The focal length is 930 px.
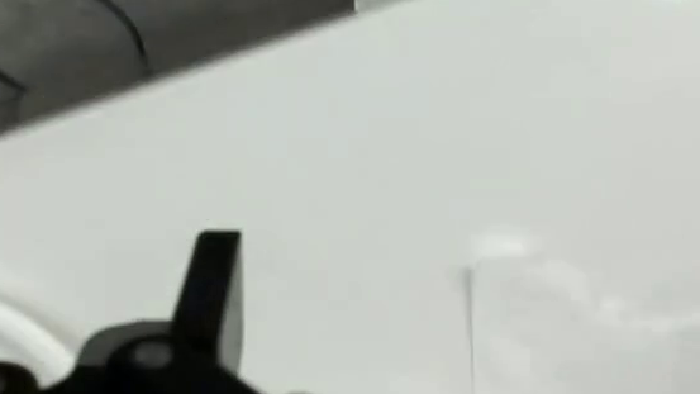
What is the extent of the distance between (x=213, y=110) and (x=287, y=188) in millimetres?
54

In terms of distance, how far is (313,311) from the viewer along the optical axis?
0.483 meters

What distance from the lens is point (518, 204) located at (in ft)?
1.542

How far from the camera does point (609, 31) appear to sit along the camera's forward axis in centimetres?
44.8

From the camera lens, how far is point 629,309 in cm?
48.1

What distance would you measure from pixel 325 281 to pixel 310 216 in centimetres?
3.6

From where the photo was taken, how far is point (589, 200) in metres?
0.468

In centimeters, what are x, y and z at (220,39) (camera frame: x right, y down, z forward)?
(-19.7, -23.9, 139.9)

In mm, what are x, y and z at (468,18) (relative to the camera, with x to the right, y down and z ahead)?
(57, -86, 448)

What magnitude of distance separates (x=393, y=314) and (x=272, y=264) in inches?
2.67

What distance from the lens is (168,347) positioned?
11.7cm

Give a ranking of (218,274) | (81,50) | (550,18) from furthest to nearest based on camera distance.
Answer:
(81,50), (550,18), (218,274)

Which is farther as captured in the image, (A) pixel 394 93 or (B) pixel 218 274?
(A) pixel 394 93

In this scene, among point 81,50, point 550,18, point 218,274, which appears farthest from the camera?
point 81,50

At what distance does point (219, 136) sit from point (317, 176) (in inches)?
2.09

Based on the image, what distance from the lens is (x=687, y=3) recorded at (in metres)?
0.443

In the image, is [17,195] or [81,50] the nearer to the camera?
[17,195]

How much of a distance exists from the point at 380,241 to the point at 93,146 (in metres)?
0.154

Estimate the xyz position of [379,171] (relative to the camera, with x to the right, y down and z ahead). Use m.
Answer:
(0.014, -0.013, 0.467)

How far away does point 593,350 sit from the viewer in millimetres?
488

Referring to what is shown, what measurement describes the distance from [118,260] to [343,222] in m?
0.118

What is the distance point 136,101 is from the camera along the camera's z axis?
1.511ft

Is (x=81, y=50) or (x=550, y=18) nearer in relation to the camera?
(x=550, y=18)
